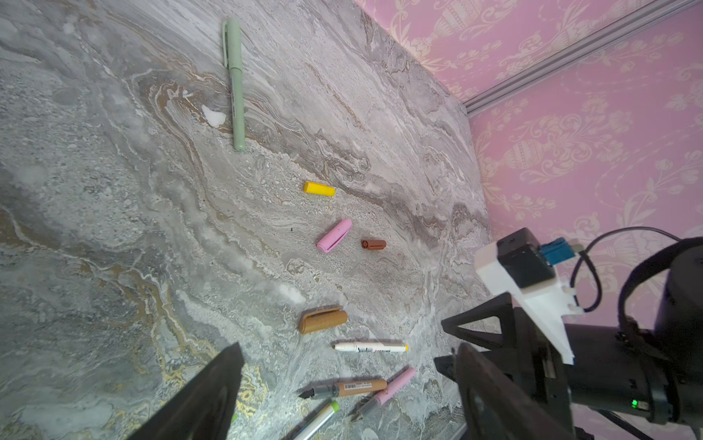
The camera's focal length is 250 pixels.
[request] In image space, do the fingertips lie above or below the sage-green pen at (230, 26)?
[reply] In the photo, the fingertips are below the sage-green pen at (230, 26).
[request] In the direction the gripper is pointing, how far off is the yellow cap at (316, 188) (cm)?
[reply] 21.2 centimeters in the pointing direction.
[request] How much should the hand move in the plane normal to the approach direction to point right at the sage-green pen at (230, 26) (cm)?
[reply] Move the gripper 12.0 centimeters to the left and 13.7 centimeters up.
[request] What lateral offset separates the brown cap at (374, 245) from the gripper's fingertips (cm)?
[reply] It comes to 3.9 centimeters to the right.
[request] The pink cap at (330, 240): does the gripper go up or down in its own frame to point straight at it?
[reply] In the end effector's frame, the vertical direction toward the pink cap at (330, 240) is down.
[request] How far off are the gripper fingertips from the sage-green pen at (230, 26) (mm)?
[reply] Roughly 313 millimeters.
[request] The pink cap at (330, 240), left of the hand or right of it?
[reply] Left.
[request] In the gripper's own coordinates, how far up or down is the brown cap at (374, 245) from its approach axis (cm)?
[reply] The up/down offset of the brown cap at (374, 245) from the tool axis, in the gripper frame, is 9.9 centimeters down.
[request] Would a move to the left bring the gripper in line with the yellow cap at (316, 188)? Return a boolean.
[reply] true
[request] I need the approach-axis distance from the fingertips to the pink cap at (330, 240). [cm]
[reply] Around 18.5 centimeters to go.
